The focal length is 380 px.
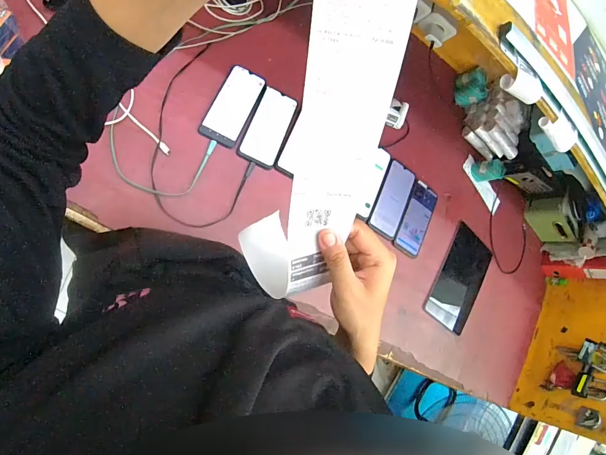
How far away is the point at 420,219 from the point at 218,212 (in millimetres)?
470

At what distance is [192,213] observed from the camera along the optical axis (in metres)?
0.651

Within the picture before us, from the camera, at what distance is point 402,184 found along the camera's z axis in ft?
2.762

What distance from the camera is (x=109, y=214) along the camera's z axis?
596mm

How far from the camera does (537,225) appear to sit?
103.4cm

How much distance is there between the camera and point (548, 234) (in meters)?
1.021

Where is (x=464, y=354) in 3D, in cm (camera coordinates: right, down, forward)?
(45.9, 33.7, 93.5)

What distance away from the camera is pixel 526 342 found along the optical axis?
3.439 ft

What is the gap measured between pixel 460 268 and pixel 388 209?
29.4cm

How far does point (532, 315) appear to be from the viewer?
1.063 meters

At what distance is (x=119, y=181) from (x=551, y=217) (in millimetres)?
1156

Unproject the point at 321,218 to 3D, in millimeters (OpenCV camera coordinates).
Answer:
(15, -7, 314)

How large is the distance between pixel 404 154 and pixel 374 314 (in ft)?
1.962

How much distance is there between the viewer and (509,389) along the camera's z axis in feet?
3.327

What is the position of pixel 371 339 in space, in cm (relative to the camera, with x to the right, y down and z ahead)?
(6.8, 10.5, 34.7)

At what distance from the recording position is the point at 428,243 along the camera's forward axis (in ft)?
2.874

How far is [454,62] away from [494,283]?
24.50 inches
